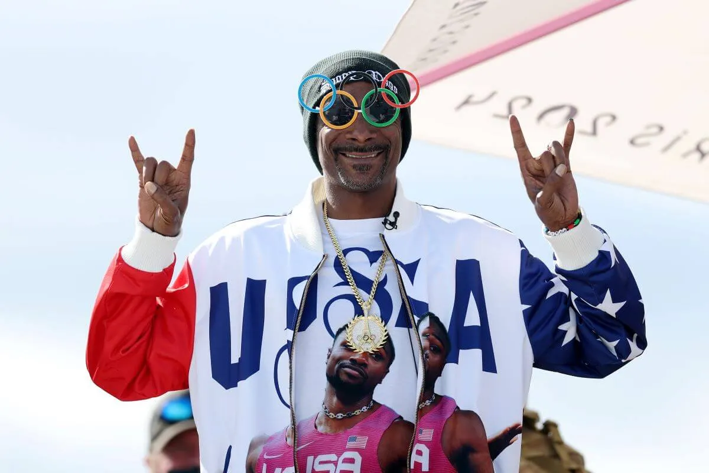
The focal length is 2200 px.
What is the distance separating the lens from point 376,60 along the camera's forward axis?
29.6 ft

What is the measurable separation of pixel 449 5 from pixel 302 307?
8.31 m

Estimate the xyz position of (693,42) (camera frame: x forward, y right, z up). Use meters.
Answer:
(14.34, 2.21, 1.26)

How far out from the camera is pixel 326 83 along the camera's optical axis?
8797mm

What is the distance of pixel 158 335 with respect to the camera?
847cm

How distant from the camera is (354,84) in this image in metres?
8.77

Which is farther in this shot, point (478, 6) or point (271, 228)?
point (478, 6)

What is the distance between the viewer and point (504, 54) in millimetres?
14672

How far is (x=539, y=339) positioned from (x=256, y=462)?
1235 mm

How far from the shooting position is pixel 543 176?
8031 mm

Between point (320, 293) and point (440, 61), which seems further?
point (440, 61)

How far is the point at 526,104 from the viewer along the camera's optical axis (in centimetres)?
1403

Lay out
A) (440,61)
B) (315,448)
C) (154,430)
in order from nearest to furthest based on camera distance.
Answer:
(315,448) → (154,430) → (440,61)

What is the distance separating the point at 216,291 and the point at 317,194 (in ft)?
2.56

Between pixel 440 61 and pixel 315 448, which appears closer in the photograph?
pixel 315 448

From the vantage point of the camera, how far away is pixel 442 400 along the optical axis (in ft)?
27.4

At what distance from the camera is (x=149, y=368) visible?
8437 millimetres

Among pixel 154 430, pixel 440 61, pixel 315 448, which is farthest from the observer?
pixel 440 61

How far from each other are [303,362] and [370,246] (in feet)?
2.23

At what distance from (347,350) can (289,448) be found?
1.46 feet

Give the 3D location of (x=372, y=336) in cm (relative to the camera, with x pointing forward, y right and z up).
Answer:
(834, 7, -38)

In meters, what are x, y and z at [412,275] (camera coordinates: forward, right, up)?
(8.59, 0.22, -0.15)

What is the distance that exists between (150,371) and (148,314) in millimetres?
321
